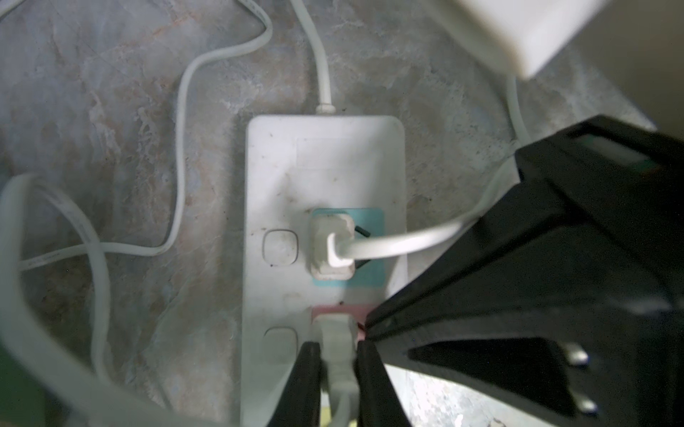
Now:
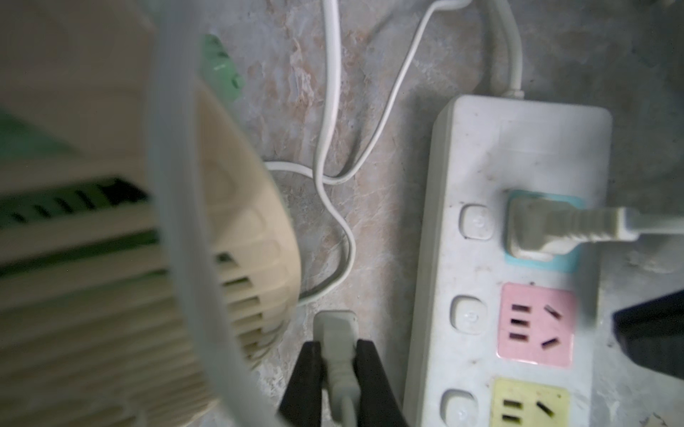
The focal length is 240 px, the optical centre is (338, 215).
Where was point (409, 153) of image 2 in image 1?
[230, 200]
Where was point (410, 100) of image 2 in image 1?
[225, 144]
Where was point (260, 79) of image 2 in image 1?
[57, 140]
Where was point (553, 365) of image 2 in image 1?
hidden
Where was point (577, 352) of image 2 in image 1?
hidden
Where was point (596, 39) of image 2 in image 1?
[399, 63]
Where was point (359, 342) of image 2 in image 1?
on the gripper
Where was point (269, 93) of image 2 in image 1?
[70, 155]
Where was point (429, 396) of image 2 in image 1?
out of view
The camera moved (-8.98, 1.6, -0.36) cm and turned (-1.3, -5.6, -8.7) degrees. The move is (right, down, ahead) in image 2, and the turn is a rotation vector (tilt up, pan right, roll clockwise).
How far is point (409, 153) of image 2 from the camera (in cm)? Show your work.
In image 1: (230, 200)
Lens distortion: small
With the camera's turn undone = (230, 200) rotated by (1.3, 5.6, 8.7) degrees = (261, 181)
Parallax in x = 261 − 409 = -148 px
Pixels from centre = 261 − 338 = -77 px
Depth = (focal length × move right − pixels from centre × move ahead) / parallax = (240 × (-8.98) − (-77) × (-0.36)) / (-148) = (-2155.2 − 27.72) / (-148) = -2182.92 / (-148) = 14.7 cm
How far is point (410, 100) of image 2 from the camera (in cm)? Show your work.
In image 1: (225, 144)
Lens distortion: small
With the camera's turn undone = (225, 144) rotated by (1.3, 5.6, 8.7) degrees = (264, 127)
Parallax in x = 264 − 410 = -146 px
Pixels from centre = 264 − 338 = -74 px
Depth = (focal length × move right − pixels from centre × move ahead) / parallax = (240 × (-8.98) − (-74) × (-0.36)) / (-146) = (-2155.2 − 26.64) / (-146) = -2181.84 / (-146) = 14.9 cm
